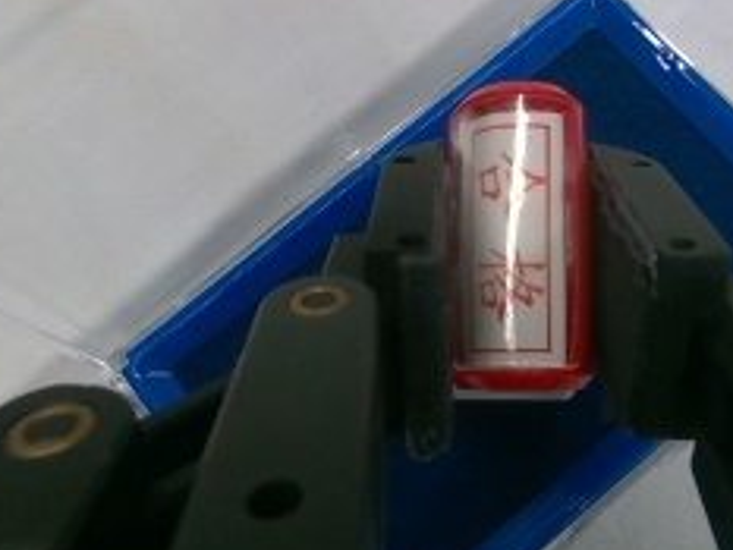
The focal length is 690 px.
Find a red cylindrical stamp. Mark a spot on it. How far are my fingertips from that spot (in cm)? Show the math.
Where the fingertips would meet: pixel (499, 237), depth ≈ 10.8 cm
Red cylindrical stamp: pixel (520, 334), depth ≈ 10.2 cm
Forward = object depth − fingertip depth = 10.2 − 10.8 = -0.6 cm
Right of the fingertips ≈ 0.3 cm
Down from the fingertips ≈ 1.5 cm
Straight-line distance = √(forward² + right² + down²) = √((-0.6)² + 0.3² + 1.5²) = 1.6 cm
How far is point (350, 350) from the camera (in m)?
0.072
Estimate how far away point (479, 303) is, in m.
0.103
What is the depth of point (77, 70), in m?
0.174
